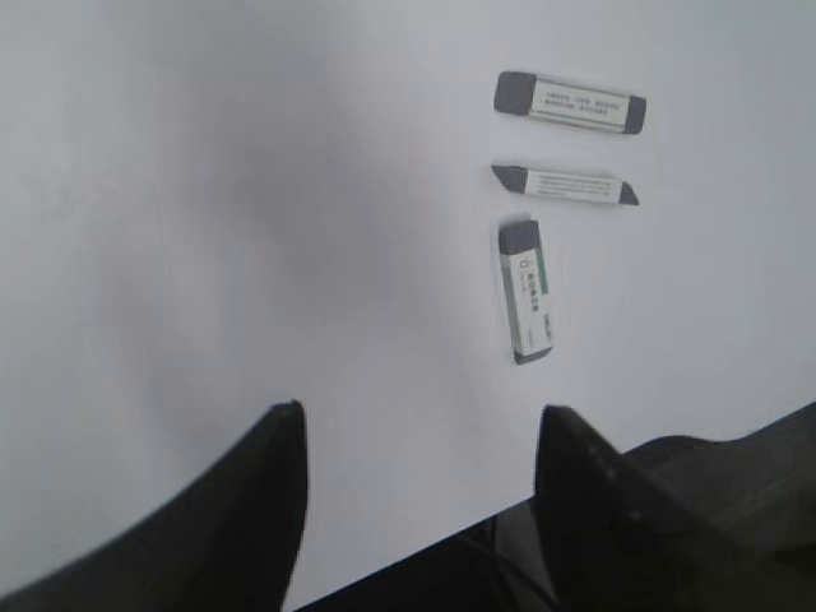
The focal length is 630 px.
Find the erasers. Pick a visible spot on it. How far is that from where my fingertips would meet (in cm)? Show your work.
Where the fingertips would meet: at (419, 449), depth ≈ 12.0 cm
Erasers: at (529, 288), depth ≈ 26.2 cm
Forward = object depth − fingertip depth = 26.2 − 12.0 = 14.2 cm
Right of the fingertips ≈ 4.9 cm
Down from the fingertips ≈ -3.0 cm
Total distance = √(forward² + right² + down²) = √(14.2² + 4.9² + (-3.0)²) = 15.3 cm
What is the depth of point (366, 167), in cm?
23.4
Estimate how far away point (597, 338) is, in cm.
29.1
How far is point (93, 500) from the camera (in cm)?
22.7
